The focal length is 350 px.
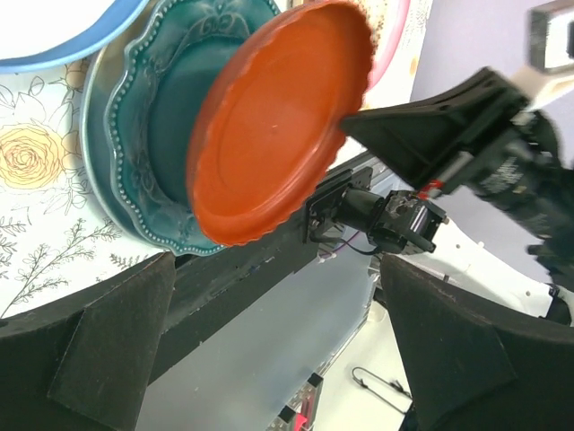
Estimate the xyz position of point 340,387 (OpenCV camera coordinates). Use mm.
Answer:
(435, 1213, 2519)

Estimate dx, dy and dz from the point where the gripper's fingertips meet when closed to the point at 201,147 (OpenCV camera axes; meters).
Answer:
(-0.036, -0.052, 0.019)

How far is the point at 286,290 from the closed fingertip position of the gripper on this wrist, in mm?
395

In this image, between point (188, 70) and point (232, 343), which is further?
point (232, 343)

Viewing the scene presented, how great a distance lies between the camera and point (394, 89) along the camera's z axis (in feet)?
1.922

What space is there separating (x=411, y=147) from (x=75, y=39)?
0.238m

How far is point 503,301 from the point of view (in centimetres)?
47.9

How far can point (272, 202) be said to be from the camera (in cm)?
29.4

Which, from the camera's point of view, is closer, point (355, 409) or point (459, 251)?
point (459, 251)

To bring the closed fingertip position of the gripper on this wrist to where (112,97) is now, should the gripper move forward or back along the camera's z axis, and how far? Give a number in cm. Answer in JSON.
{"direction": "forward", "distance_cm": 4.0}

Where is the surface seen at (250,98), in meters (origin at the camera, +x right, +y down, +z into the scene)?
(-0.017, -0.069, 0.202)

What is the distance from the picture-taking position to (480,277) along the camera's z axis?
474 millimetres

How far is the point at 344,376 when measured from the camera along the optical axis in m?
2.561

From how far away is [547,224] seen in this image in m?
0.288

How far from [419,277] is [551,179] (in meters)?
0.235

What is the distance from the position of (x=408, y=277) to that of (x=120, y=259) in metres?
0.227

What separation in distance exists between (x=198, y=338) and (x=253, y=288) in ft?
0.304

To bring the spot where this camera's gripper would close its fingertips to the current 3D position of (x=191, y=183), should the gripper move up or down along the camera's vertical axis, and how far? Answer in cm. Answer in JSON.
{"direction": "up", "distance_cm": 3.6}

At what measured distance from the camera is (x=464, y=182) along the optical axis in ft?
0.891

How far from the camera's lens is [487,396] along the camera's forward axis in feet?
0.240

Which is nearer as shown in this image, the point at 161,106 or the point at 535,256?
the point at 161,106

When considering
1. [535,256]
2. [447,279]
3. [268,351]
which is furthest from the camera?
[268,351]

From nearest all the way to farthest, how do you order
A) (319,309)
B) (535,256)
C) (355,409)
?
1. (535,256)
2. (319,309)
3. (355,409)

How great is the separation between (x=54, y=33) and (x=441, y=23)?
2.122 feet

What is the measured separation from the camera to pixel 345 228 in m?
0.609

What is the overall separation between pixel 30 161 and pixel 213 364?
0.328 metres

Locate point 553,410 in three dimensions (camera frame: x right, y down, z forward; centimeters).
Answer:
(4.6, 3.3, 5.9)
